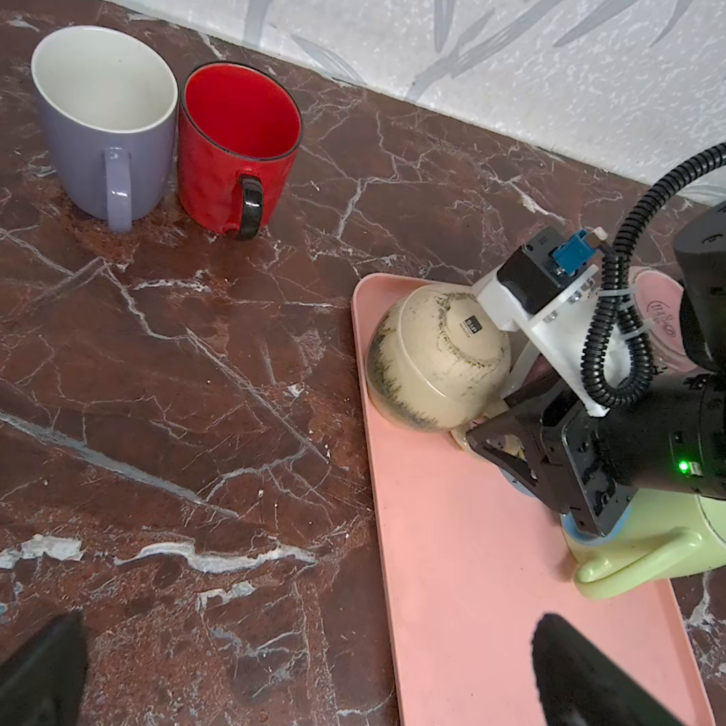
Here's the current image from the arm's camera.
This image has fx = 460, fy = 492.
does the green mug near (691, 540) fall within 80 cm of gripper tips
Answer: yes
